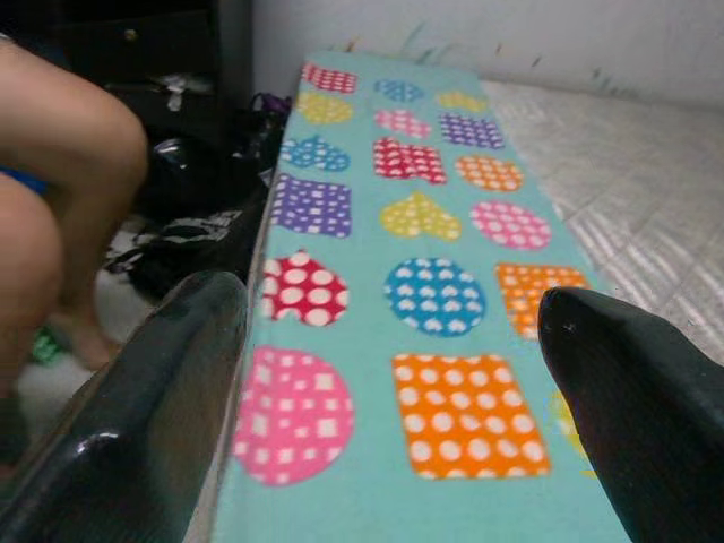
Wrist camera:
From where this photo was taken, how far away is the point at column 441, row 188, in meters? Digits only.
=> 0.774
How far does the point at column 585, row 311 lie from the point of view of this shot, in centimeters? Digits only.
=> 8.4
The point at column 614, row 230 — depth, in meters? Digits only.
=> 0.758
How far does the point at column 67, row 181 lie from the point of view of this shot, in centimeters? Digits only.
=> 57.6
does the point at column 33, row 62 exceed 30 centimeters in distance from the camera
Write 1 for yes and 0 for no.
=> 1
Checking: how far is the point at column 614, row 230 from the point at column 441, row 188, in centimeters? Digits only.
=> 29.4
